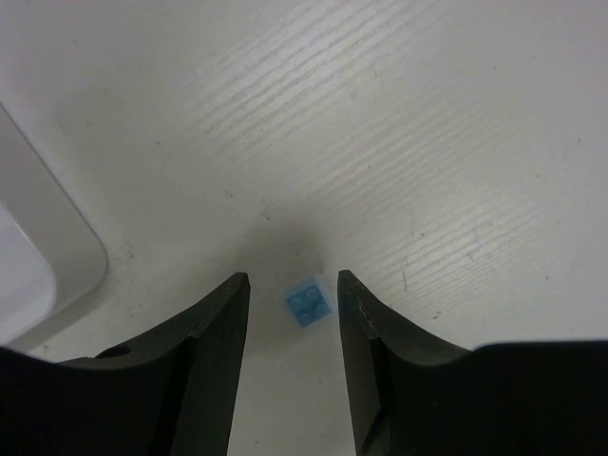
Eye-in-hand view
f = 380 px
Tell me how far into the scene the spot at 405,210 sits, measured from the camera. In centimetres, please.
16.6cm.
Tell me how far into the scene the spot at 199,262 sits, measured from the camera. In centimetres, please.
16.6cm.
Tell me how far into the scene the spot at 69,234 sits, measured from the camera. In centimetres, please.
14.5cm.
Tell me how far into the scene the spot at 549,29 sits, measured from the camera. In centimetres, please.
15.5cm.
Tell me how far into the scene the spot at 331,248 sits, measured from the camera. In centimetres, please.
16.8cm.
Tell me how far into the scene the spot at 467,35 sits, measured from the camera. In centimetres, please.
15.4cm.
Work out how far the spot at 305,276 is from the camera's viewpoint. In centimetres, please.
16.9cm.
